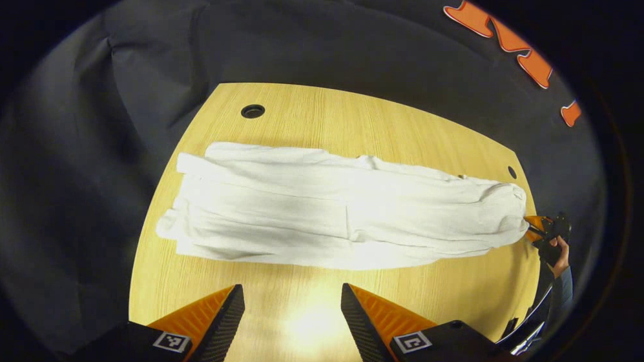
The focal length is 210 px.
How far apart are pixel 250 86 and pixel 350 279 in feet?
1.826

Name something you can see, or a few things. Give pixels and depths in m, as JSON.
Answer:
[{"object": "wooden table", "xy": [299, 342], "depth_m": 0.204}]

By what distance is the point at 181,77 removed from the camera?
0.365 m

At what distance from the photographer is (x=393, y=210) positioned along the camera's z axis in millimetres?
342

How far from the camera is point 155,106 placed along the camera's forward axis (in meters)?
0.361

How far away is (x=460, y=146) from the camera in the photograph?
49.6 cm

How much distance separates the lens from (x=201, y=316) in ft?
0.241

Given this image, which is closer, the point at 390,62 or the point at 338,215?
the point at 338,215

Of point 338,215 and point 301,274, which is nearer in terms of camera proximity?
point 301,274

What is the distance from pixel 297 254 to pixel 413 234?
0.652 feet

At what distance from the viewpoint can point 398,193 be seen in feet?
1.180

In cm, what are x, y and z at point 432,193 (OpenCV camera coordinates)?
(22.4, 2.2, 37.6)

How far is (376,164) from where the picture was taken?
0.380 m

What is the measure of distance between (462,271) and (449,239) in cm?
8.5

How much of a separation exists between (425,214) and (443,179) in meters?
0.121

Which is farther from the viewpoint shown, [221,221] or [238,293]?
[221,221]

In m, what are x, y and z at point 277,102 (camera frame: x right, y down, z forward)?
(-0.099, -0.215, 0.456)

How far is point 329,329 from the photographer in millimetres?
222
